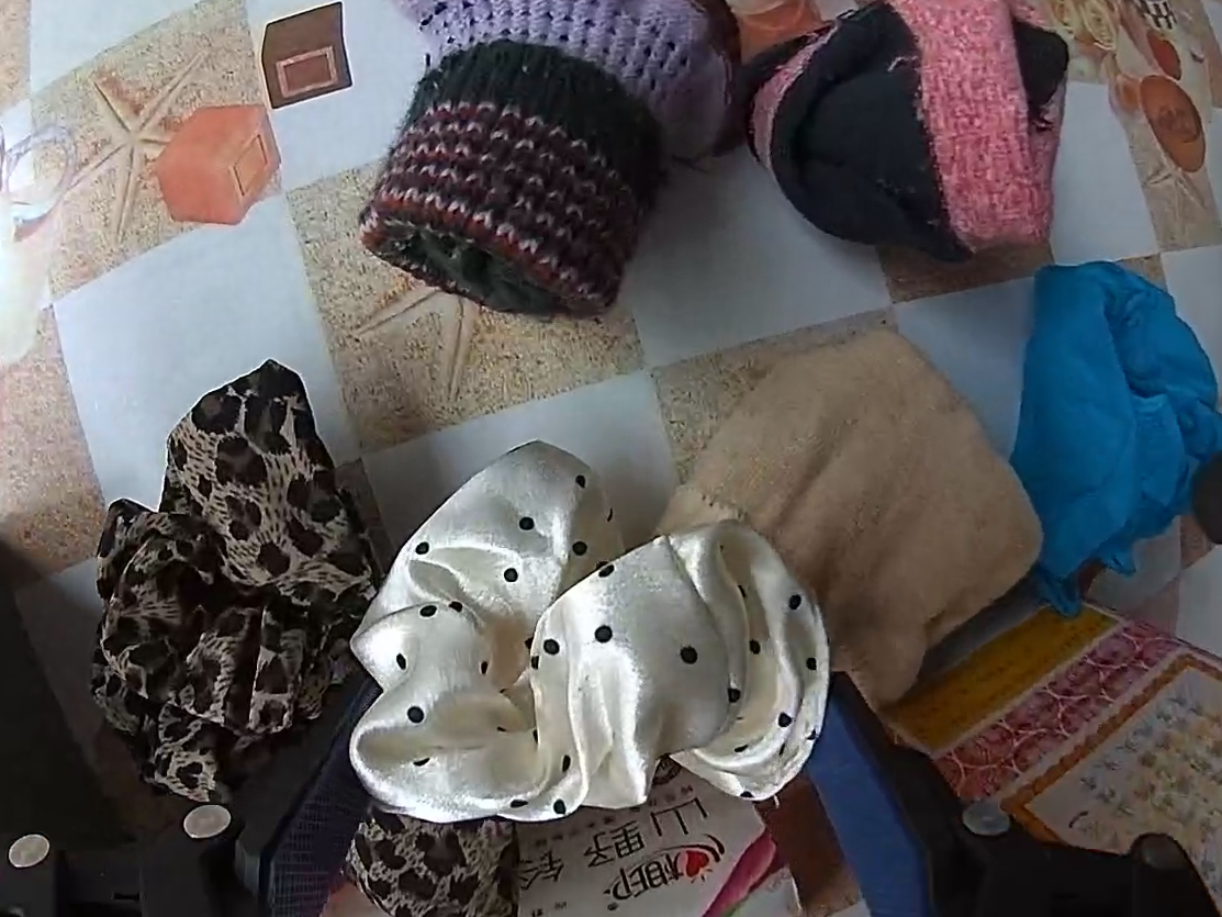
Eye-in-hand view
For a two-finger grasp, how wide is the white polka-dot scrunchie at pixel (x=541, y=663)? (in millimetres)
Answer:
~73 mm.
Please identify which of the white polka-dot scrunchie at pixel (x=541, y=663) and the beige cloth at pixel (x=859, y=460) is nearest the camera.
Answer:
The white polka-dot scrunchie.
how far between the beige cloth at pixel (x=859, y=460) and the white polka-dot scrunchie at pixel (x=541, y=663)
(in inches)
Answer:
~3.1 in.
